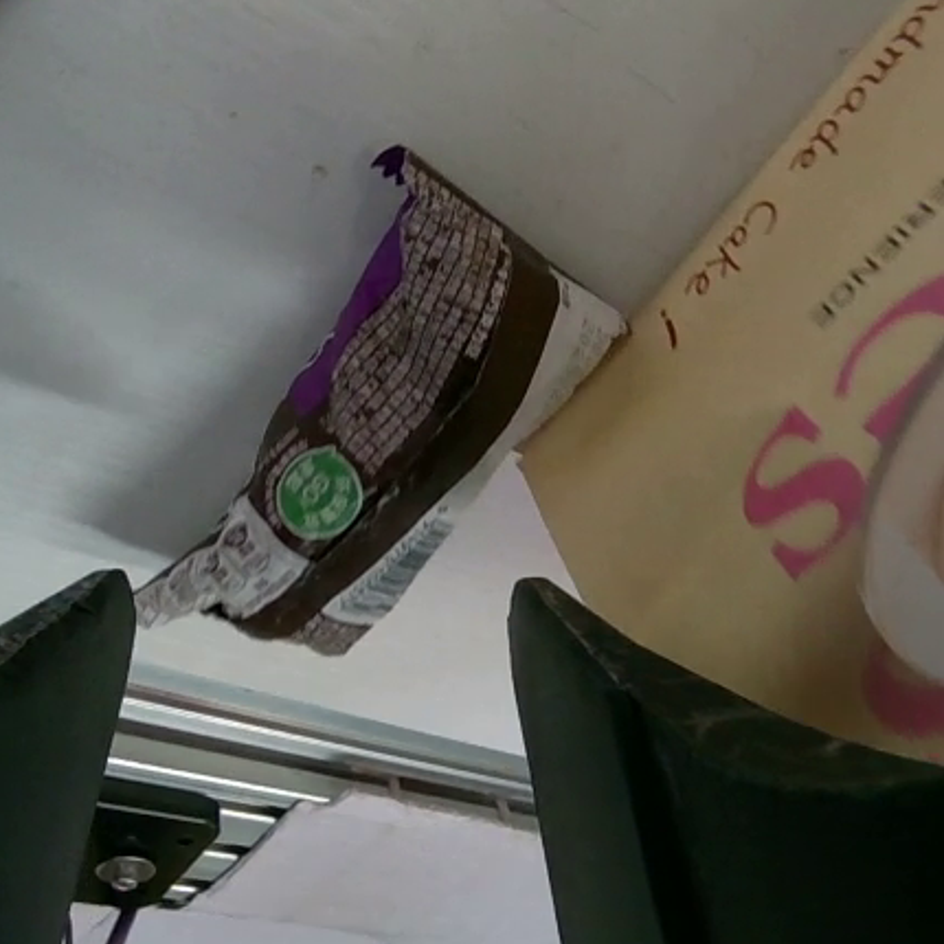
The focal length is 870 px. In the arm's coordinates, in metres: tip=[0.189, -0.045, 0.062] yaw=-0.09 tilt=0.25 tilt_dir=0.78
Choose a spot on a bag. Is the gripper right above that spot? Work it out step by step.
Bag: pixel (398, 413)
Spot straight below the gripper: (309, 554)
Offset right in the picture: about 0.017 m
Offset up in the picture: about 0.024 m
Picture right, in the arm's axes = (cos(yaw), sin(yaw)) = (cos(-0.09), sin(-0.09)) = (0.996, -0.090)
Picture up, in the arm's axes = (-sin(yaw), cos(yaw)) = (0.090, 0.996)
Move = offset right * picture right + offset up * picture up = 0.017 * (0.996, -0.090) + 0.024 * (0.090, 0.996) = (0.019, 0.022) m
New position = tip + move = (0.189, -0.045) + (0.019, 0.022) = (0.208, -0.023) m
Distance to move = sqrt(0.019^2 + 0.022^2) = 0.029 m
Lined up (within 0.02 m)? 0.029 >= 0.02, so no
